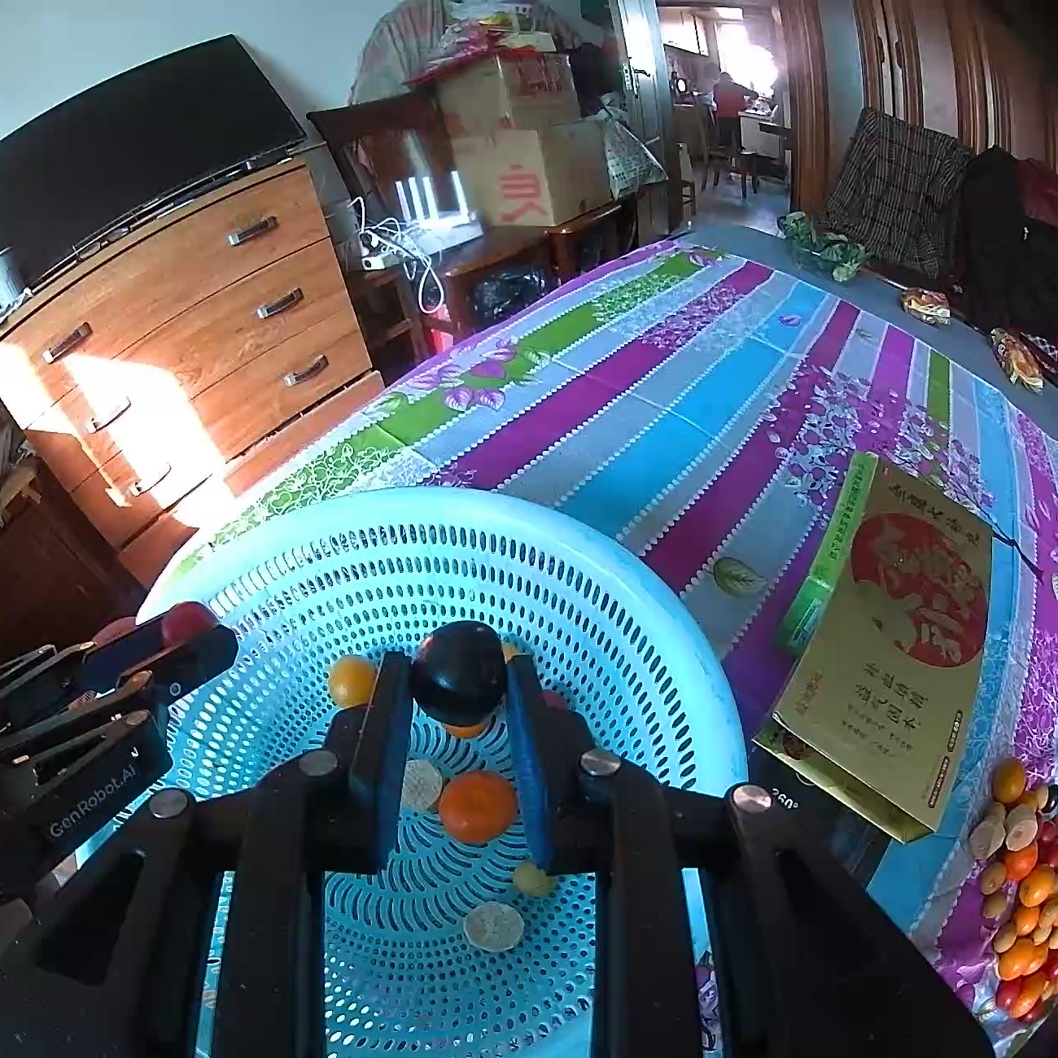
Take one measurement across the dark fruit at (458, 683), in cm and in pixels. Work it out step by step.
Actual size ≈ 2.5 cm
Edges: (458, 621), (458, 726)
Apparent size = 726 − 621 = 105 px
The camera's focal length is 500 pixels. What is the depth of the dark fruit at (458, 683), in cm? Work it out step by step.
Distance = focal length × actual size / apparent size = 500 × 2.5 / 105 = 11.9 cm
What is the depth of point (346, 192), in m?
1.172
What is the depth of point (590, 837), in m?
0.063
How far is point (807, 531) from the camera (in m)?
0.376
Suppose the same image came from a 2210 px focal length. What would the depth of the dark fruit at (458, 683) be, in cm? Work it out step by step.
Distance = focal length × actual size / apparent size = 2210 × 2.5 / 105 = 52.6 cm
